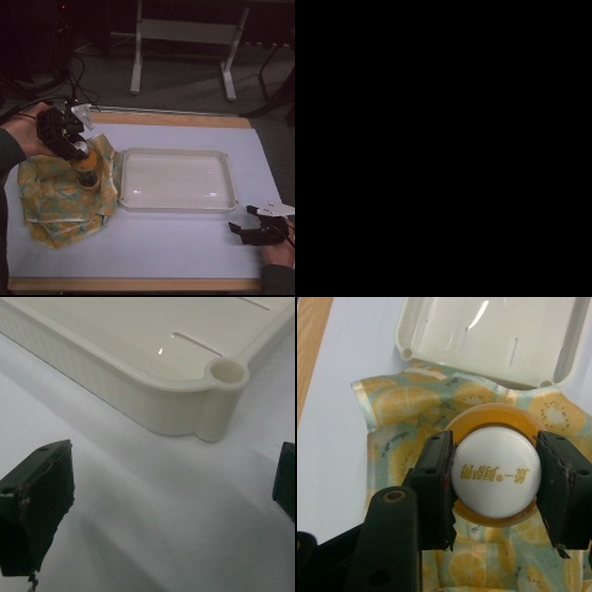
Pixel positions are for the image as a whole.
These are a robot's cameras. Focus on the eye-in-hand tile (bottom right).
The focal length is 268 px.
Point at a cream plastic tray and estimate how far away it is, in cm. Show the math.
Location: (493, 334)
Edges: (395, 343), (580, 343)
Size in the image = 580 - 395 = 185 px
True size ≈ 21.2 cm
Depth = focal length * true size / size in the image = 268 * 21.2 / 185 = 30.7 cm
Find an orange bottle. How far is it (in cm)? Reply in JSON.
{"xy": [493, 474], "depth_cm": 9.3}
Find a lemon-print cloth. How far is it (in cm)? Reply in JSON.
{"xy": [413, 410], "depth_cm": 20.5}
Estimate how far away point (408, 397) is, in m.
0.20
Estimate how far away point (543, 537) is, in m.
0.26
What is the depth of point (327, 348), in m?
0.37
